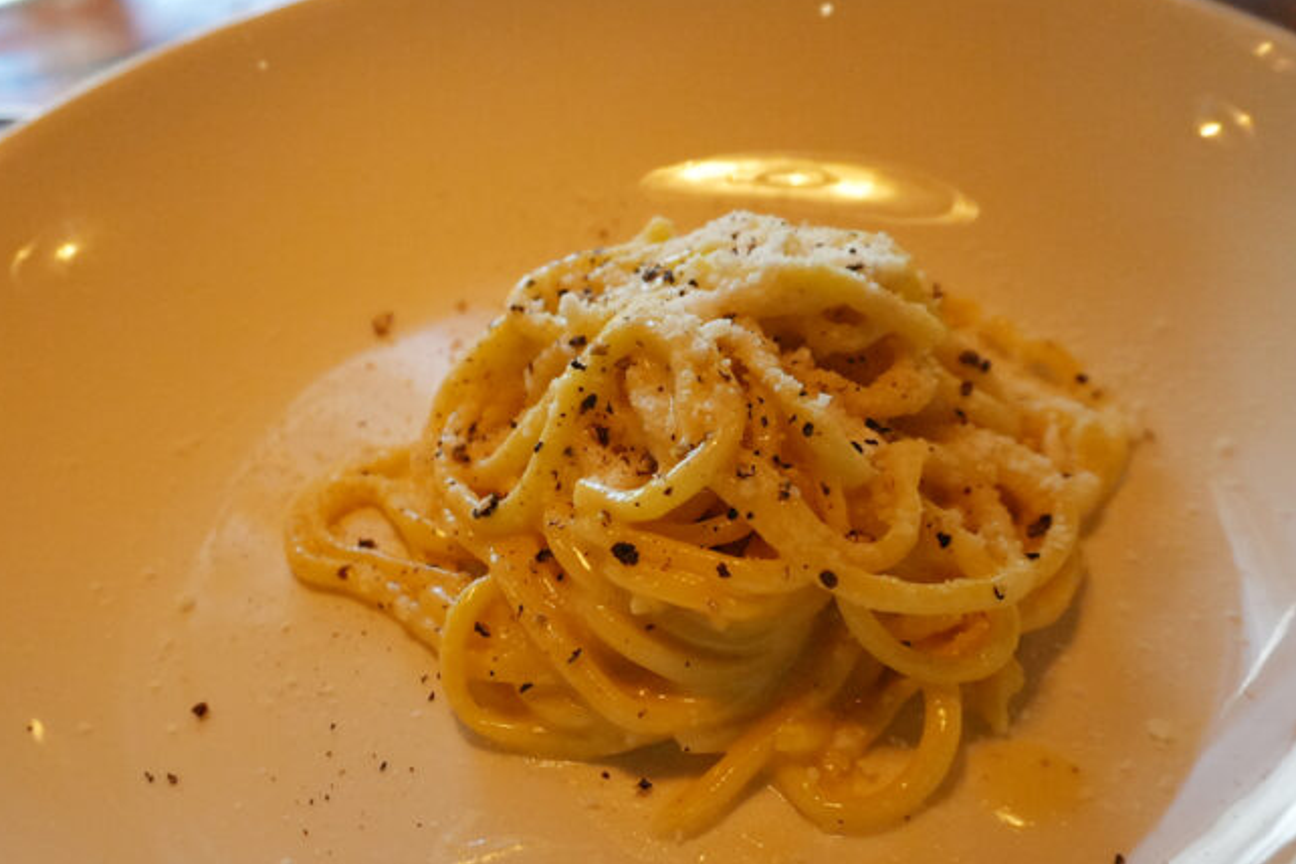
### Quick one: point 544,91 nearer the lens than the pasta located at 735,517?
no

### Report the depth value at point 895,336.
around 26.1 centimetres

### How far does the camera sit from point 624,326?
around 25.3 centimetres

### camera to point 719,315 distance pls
around 25.2 centimetres

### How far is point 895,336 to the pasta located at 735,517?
around 3.6 centimetres

